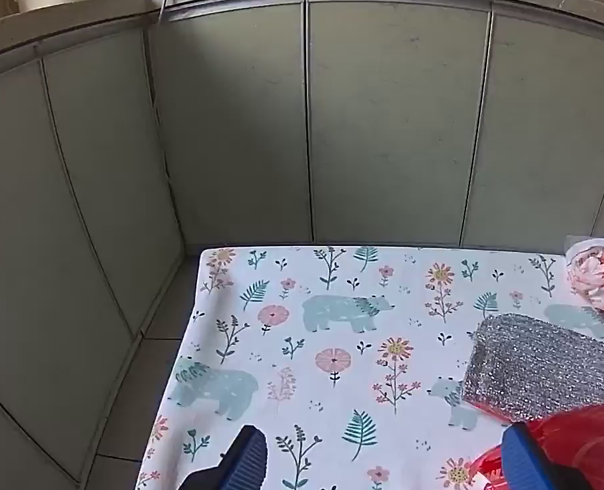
Prompt: Tell me how far into the scene point <147, 182> sits, measured from the camera.
Response: 95.8 cm

Prompt: depth from camera for point <460, 267>
Response: 31.2 cm

Prompt: Is it the case that point <428, 204> lies farther from the camera than point <208, 436>?
Response: Yes

